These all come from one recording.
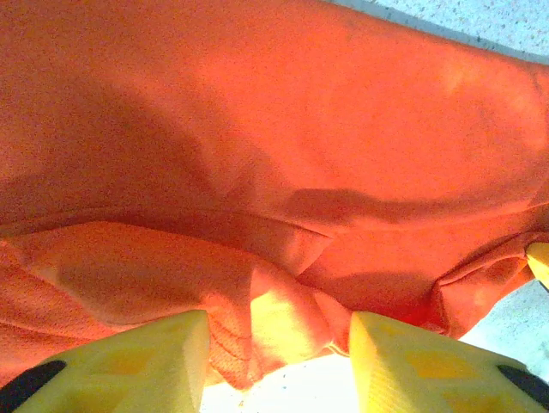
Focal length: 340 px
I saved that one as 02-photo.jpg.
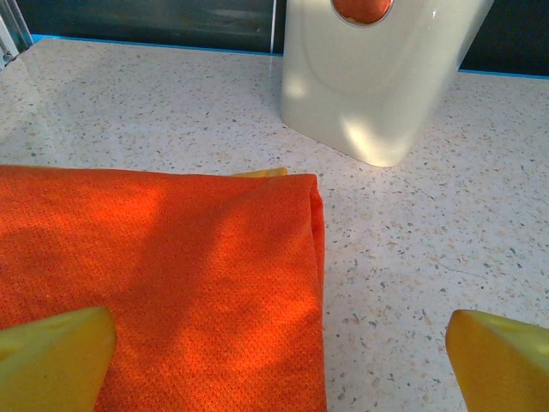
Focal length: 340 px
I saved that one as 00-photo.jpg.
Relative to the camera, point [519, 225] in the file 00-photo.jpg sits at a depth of twenty-four centimetres.
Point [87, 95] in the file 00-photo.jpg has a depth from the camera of thirty-one centimetres.
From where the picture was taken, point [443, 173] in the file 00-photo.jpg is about twenty-seven centimetres away.
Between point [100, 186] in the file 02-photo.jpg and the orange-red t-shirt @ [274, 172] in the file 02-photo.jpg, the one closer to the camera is point [100, 186] in the file 02-photo.jpg.
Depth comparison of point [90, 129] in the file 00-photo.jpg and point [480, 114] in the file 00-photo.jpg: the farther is point [480, 114] in the file 00-photo.jpg.
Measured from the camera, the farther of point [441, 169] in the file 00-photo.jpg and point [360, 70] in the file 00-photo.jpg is point [441, 169] in the file 00-photo.jpg.
